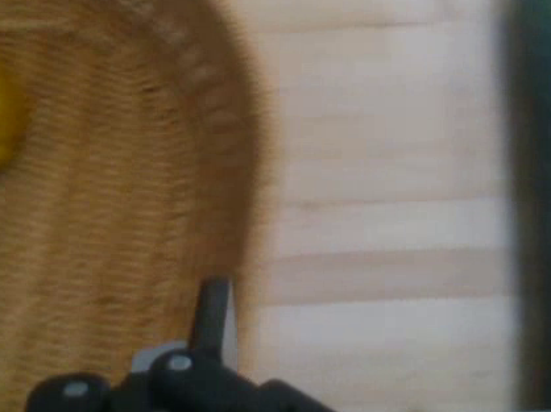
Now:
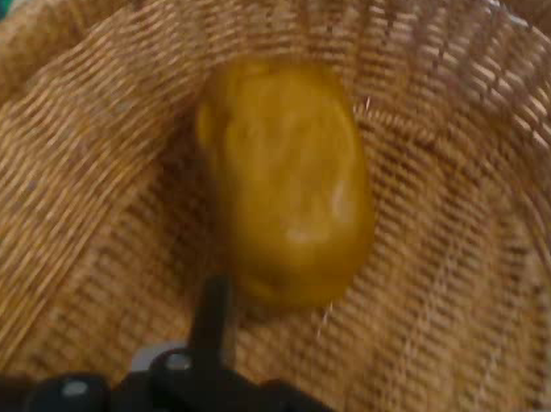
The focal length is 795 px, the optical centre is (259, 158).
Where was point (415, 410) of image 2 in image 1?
[96, 214]
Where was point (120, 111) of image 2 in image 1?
out of view
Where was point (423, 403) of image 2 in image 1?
[101, 208]
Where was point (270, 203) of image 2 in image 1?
out of view
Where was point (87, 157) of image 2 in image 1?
out of view
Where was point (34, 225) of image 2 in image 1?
out of view
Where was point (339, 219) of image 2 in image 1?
out of view
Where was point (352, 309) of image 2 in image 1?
[43, 160]
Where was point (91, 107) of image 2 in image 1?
out of view
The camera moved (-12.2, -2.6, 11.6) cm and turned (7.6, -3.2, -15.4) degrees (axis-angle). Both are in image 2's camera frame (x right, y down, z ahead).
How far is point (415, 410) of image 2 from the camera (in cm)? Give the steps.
In image 1: (96, 214)
Lens distortion: small
With the camera's turn undone = (96, 214) rotated by (-7.6, 3.2, 15.4) degrees = (116, 279)
Shift in x = 116 - 415 = -299 px
Pixels from centre = 116 - 259 = -143 px
Depth = (focal length × move right - pixels from centre × move ahead) / shift = (795 × (-12.2) - (-143) × 11.6) / (-299) = (-9699 - (-1658.8)) / (-299) = -8040.2 / (-299) = 26.9 cm
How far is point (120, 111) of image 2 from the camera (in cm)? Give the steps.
In image 1: out of view, so can't triangulate
Depth by eye ≈ 29.6 cm
